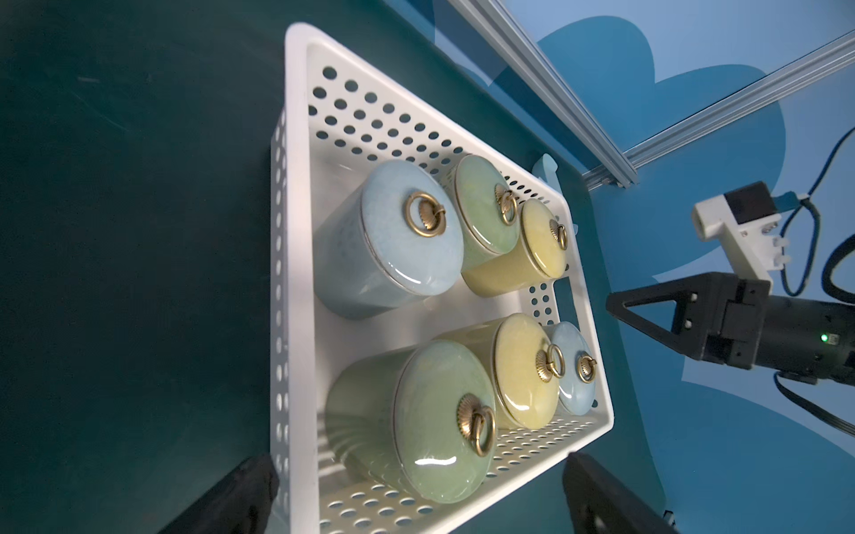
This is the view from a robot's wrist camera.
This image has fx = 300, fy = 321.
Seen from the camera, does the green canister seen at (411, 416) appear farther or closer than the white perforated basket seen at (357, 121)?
closer

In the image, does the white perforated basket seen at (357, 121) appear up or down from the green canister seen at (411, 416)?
up

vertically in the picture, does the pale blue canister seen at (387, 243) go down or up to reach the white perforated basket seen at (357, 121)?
up

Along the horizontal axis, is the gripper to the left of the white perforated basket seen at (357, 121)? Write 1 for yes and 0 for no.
0

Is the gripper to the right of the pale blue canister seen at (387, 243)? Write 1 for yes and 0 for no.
1

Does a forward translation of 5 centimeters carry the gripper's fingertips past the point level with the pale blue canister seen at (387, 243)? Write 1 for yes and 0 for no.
0

